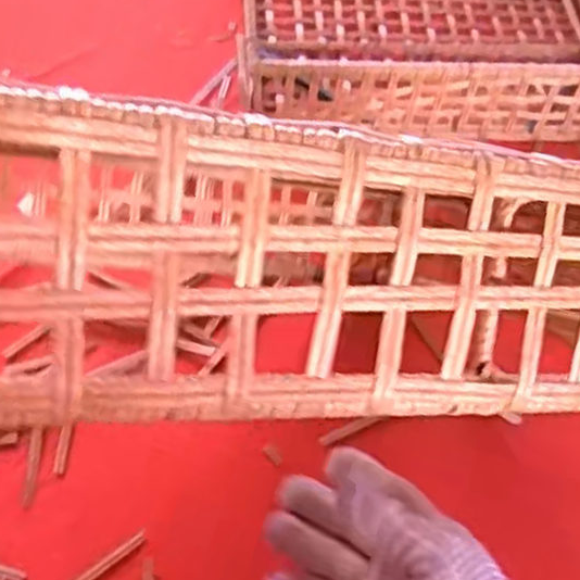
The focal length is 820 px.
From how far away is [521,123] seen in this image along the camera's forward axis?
1298mm

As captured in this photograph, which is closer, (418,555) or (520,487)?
(418,555)

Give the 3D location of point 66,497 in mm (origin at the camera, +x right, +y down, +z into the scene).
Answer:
(-252, 235, 912)

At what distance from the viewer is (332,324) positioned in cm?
38.1

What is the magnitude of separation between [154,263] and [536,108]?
1071mm

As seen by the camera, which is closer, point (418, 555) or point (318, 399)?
point (418, 555)

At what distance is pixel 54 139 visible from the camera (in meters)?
0.315

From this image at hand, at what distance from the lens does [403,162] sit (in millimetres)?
388

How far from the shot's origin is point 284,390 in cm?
37.8

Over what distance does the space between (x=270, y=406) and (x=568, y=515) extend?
0.718 meters

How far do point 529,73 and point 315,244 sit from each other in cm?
97.7

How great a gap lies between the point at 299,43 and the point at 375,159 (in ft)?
3.670

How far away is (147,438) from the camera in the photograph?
966 mm

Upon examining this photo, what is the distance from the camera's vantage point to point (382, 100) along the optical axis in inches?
49.18

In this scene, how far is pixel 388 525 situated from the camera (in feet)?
1.132

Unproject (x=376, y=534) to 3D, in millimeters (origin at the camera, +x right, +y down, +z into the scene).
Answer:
(36, 104, 344)

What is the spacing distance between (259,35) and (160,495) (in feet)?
2.738

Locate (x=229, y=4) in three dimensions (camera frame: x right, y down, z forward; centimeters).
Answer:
(-10.8, -50.0, 147.0)

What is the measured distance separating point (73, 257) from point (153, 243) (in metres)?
0.033

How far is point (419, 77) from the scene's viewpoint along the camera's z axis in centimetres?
121.8

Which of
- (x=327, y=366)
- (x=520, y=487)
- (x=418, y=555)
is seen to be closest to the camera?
(x=418, y=555)

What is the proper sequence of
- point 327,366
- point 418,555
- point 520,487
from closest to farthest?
1. point 418,555
2. point 327,366
3. point 520,487
